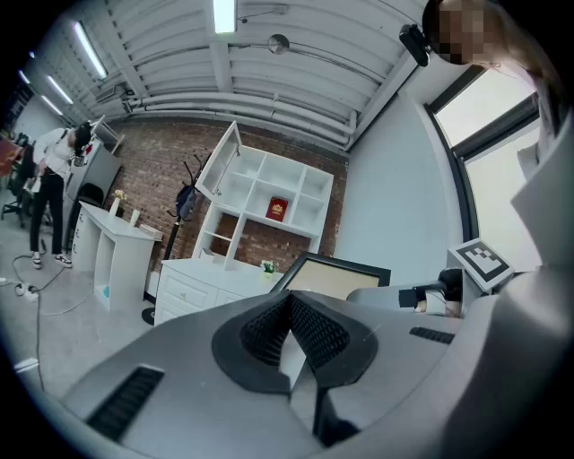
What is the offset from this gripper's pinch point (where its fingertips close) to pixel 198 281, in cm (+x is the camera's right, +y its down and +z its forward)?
(-51.9, 25.9, 56.3)

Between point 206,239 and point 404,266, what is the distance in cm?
157.5

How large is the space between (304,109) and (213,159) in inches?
48.56

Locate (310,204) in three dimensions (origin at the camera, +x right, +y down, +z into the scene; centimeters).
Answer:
(25.0, -24.7, 141.2)

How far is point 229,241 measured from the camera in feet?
4.572

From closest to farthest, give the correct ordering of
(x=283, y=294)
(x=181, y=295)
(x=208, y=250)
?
(x=283, y=294) → (x=181, y=295) → (x=208, y=250)

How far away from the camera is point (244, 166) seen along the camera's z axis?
1.467 m

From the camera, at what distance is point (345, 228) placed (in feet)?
4.877

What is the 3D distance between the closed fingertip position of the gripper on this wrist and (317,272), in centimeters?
11.0

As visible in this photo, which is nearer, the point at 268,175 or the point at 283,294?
the point at 283,294

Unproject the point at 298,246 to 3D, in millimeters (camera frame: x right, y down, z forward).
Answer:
(123, 212, 1497)

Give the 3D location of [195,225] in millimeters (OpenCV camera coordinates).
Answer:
(-1027, -30, 1361)

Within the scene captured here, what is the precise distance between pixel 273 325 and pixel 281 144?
80.24 inches

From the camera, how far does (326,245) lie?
61.69 inches

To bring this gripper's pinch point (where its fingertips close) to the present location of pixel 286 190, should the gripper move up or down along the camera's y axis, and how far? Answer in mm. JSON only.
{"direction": "up", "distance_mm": 415}

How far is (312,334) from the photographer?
0.256 feet

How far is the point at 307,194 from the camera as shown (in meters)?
1.538

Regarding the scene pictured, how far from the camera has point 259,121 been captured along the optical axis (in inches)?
61.41

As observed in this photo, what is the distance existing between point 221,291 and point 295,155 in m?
1.762

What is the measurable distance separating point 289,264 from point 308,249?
0.273 metres

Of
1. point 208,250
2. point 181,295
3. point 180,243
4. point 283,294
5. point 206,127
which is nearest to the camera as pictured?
point 283,294

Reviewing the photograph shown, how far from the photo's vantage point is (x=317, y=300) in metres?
0.090

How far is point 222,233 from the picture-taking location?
4.570 feet

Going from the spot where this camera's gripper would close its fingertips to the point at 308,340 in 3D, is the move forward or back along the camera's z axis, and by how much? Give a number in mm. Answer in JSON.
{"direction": "back", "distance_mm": 29}

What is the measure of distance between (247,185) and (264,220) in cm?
44.3

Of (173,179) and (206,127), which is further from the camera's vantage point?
(206,127)

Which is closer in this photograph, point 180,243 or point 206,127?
point 180,243
